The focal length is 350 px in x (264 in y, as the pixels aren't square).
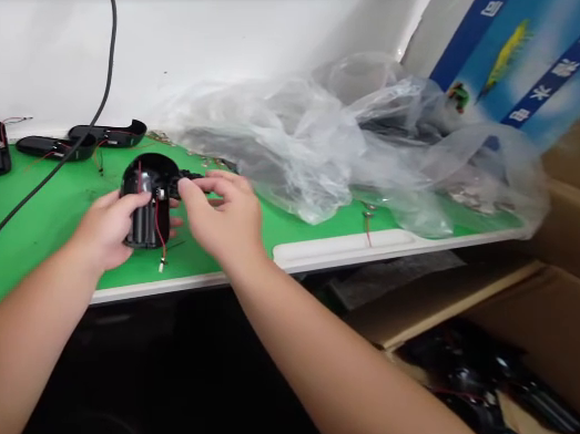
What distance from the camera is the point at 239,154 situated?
1.858 ft

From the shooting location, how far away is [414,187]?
573mm

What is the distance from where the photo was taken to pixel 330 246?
504 mm

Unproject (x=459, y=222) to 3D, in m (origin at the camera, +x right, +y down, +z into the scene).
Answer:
(0.204, -0.002, 0.599)

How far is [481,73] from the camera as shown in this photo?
0.60 metres

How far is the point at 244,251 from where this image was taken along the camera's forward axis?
1.136 ft

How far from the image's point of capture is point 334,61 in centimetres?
63.1

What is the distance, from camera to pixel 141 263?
0.40 m

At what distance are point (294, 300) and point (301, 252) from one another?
137 millimetres

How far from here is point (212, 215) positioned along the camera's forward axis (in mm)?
340

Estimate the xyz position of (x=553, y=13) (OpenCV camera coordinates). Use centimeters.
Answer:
(29.1, -31.4, 48.9)

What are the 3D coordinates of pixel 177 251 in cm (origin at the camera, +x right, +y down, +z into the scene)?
(-12.3, 5.5, 40.7)

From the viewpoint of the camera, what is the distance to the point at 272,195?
528mm

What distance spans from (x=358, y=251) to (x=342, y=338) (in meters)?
0.18
